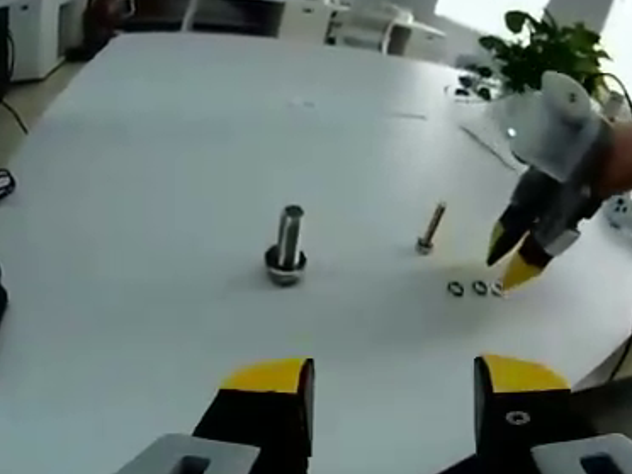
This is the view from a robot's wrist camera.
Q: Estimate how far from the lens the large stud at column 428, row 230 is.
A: 35.2 cm
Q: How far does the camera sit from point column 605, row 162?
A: 21.3 cm
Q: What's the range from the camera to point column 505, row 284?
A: 30.9 cm
